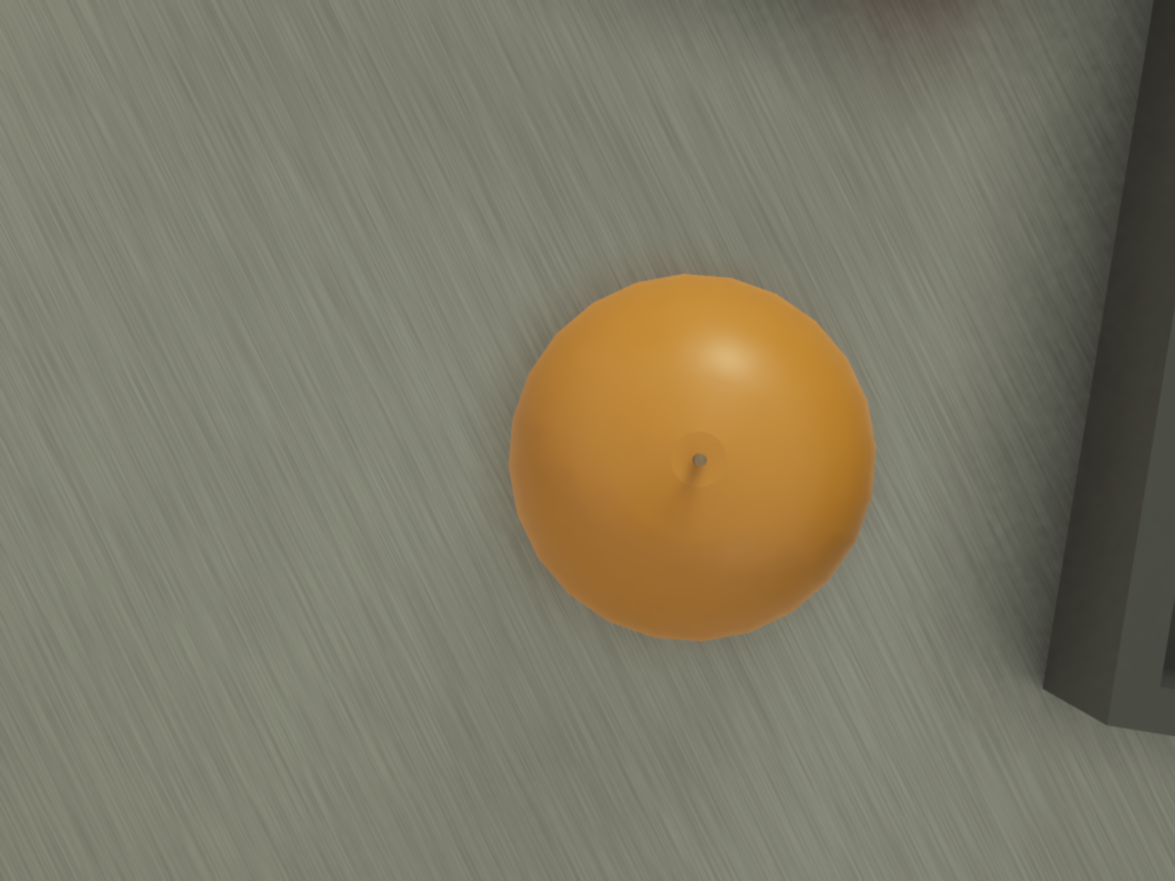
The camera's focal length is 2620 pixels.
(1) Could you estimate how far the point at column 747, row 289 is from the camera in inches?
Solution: 21.9
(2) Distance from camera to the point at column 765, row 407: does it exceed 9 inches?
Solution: yes
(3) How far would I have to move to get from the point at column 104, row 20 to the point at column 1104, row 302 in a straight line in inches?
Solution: 9.4
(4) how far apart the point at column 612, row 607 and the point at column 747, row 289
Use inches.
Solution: 2.9
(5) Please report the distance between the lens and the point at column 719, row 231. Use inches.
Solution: 23.8
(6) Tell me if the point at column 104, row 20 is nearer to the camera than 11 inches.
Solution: no
